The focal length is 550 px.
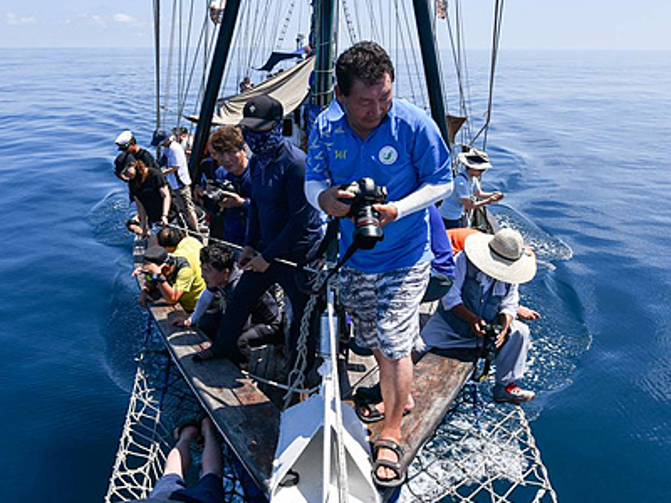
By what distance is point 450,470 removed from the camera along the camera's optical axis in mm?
4901

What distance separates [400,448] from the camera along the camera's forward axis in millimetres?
2974

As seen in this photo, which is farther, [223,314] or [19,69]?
[19,69]

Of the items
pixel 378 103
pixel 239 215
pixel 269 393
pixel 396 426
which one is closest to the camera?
pixel 378 103

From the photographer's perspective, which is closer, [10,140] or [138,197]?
[138,197]

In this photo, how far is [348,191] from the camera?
7.67ft

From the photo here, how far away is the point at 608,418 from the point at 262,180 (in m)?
4.51

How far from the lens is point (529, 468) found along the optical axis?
486cm

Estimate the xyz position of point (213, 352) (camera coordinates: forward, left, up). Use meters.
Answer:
(4.33, 0.98, -0.81)

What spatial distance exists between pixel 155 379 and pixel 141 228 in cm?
229

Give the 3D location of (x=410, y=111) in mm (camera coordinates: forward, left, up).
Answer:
(2552, -335, 639)

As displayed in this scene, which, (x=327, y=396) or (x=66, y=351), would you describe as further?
(x=66, y=351)

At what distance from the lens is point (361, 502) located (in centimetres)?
255

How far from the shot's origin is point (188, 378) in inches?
164

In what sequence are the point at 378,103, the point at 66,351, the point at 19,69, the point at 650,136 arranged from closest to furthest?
the point at 378,103, the point at 66,351, the point at 650,136, the point at 19,69

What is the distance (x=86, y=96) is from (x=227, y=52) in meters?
30.9

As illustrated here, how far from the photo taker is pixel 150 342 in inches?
271

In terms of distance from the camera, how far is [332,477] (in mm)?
2582

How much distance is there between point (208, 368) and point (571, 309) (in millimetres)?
5858

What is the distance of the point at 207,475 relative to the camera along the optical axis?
348 cm

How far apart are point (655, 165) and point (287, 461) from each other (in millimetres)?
19663

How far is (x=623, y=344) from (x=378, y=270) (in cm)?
568

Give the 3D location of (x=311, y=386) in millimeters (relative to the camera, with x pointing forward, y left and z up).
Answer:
(3697, 170, -904)
